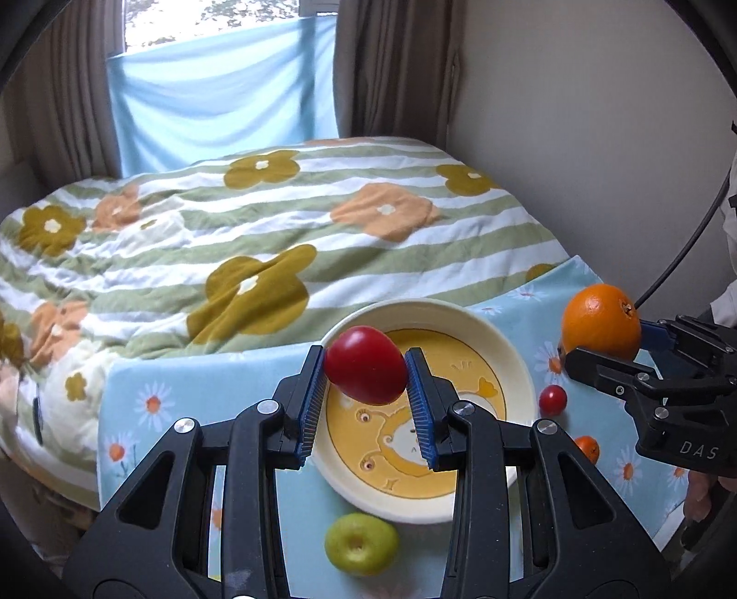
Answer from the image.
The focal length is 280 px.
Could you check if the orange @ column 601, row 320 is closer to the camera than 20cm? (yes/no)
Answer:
Yes.
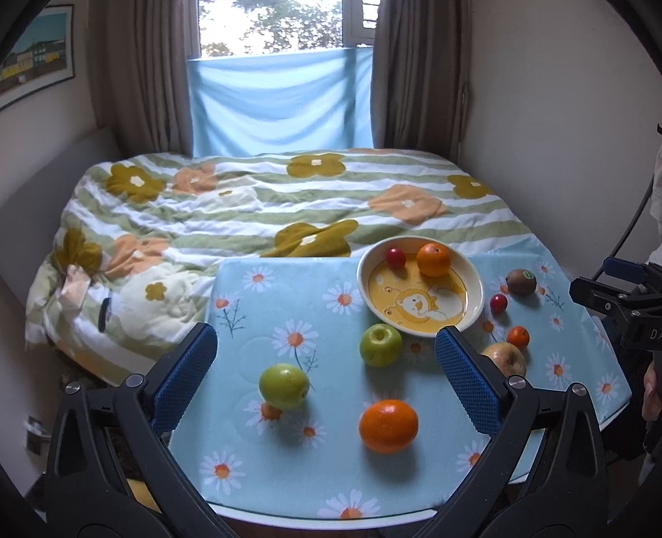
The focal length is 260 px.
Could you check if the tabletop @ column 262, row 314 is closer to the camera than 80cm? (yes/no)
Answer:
Yes.
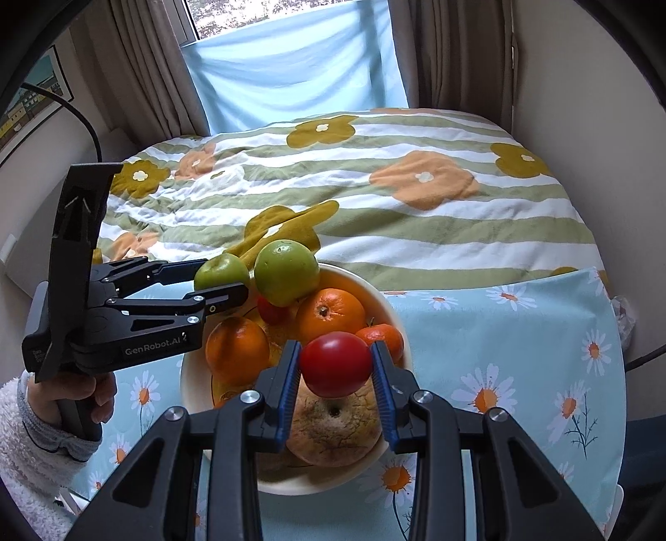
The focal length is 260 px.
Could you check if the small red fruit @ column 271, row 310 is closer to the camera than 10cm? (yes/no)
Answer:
No.
